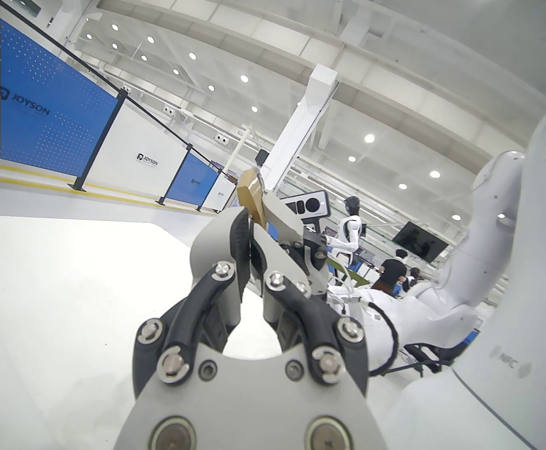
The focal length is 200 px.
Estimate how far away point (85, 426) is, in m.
0.164
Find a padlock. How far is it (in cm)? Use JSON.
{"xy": [251, 197], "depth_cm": 13.7}
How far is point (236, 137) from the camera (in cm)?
578.1
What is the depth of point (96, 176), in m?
2.256
